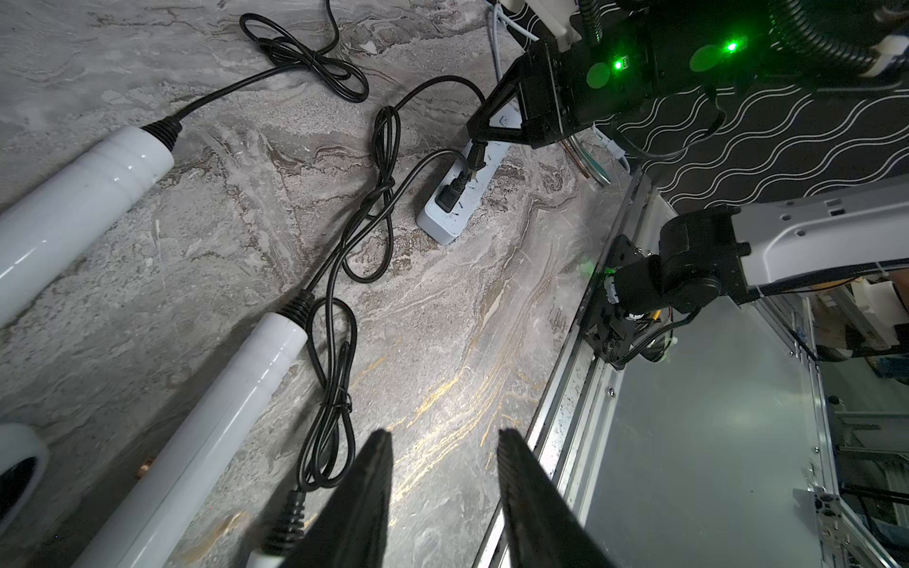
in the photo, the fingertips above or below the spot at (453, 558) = above
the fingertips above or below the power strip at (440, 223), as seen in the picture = below
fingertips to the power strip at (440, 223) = 235 mm
